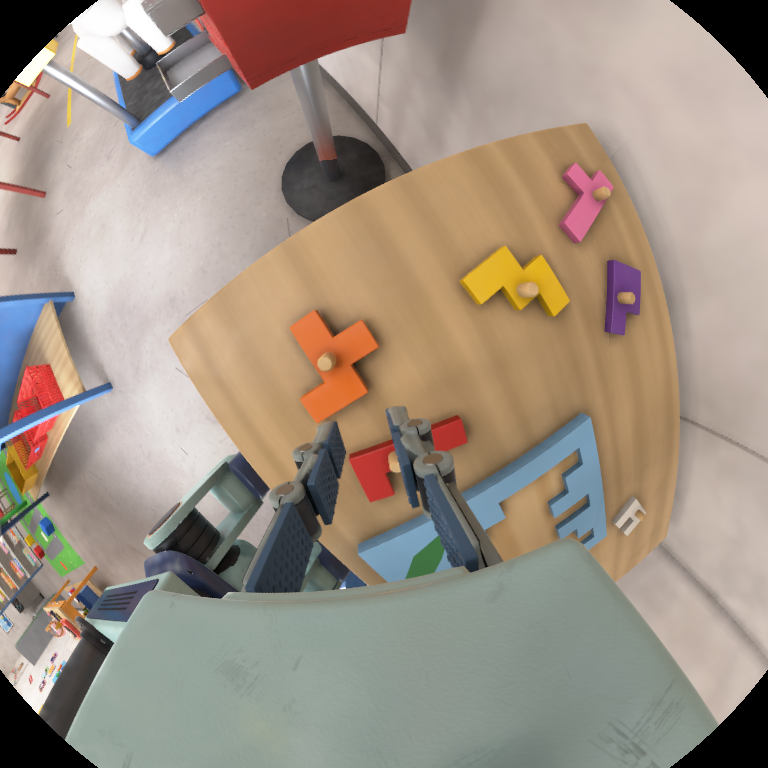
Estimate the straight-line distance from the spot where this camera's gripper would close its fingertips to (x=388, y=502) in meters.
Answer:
0.152

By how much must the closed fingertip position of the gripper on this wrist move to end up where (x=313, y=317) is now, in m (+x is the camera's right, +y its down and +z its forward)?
(-0.047, -0.090, 0.061)

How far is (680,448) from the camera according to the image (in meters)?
0.348

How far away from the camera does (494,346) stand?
0.833 ft

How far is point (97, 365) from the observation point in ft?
3.254

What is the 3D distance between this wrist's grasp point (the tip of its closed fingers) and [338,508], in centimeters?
16.0

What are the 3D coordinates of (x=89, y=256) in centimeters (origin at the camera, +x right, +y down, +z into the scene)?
(-156.9, -67.9, 84.4)

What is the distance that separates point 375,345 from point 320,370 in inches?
2.00

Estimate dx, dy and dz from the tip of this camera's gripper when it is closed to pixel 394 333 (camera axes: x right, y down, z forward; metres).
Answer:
(0.020, -0.080, 0.080)

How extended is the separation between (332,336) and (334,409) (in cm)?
6.3

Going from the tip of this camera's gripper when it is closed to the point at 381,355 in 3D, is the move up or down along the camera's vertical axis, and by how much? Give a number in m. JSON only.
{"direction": "up", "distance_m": 0.061}

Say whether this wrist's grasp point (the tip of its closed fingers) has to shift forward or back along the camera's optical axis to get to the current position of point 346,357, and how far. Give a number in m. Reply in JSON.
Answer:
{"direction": "forward", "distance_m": 0.071}

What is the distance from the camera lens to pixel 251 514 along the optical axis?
41.3 centimetres

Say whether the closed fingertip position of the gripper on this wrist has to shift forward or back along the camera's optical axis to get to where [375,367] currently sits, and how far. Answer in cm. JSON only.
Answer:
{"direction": "forward", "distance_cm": 8.6}

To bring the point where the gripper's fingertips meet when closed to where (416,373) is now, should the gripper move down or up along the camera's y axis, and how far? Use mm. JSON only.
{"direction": "up", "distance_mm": 45}

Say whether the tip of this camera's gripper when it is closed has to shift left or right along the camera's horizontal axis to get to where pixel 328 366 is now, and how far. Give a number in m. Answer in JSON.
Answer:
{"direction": "left", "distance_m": 0.032}

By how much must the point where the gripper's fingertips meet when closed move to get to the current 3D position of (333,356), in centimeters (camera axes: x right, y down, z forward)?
(-3.0, -5.8, 6.3)

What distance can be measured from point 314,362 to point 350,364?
30mm

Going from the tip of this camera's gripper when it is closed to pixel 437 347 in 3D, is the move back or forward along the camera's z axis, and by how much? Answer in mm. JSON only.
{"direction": "forward", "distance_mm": 85}

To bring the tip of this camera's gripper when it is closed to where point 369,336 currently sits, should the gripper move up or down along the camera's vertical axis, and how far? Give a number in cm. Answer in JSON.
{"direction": "up", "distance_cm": 7.5}
